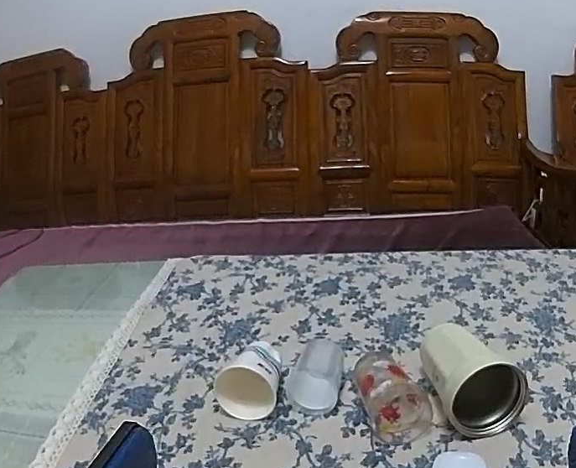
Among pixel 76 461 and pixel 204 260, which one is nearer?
pixel 76 461

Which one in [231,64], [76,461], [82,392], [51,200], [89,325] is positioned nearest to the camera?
[76,461]

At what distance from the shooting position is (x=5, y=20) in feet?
5.672

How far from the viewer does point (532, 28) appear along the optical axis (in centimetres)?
150.4

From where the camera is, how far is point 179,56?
5.470 feet

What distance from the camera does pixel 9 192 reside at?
1.812 m

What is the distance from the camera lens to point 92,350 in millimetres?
734

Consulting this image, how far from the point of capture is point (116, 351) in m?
0.720

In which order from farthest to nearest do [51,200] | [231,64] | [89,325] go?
[51,200]
[231,64]
[89,325]

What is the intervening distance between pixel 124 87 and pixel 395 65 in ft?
3.037

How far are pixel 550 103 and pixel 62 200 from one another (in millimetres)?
1763

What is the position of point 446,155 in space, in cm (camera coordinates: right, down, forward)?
(50.1, -25.7, 158.6)

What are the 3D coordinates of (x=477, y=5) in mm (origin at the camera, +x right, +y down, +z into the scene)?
(600, -776, 1515)

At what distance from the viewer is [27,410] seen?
1.954 ft

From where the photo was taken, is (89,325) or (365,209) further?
(365,209)

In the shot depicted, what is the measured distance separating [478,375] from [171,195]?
1.378 m

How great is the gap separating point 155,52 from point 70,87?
353 millimetres

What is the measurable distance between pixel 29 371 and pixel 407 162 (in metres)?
1.272

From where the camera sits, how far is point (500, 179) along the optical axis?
156.5 cm

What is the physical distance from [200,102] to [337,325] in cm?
115.4

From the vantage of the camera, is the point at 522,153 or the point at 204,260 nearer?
the point at 204,260

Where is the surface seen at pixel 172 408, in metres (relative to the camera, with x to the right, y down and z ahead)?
(-0.144, 0.207, 0.588)

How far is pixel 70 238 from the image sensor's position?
161.8 cm
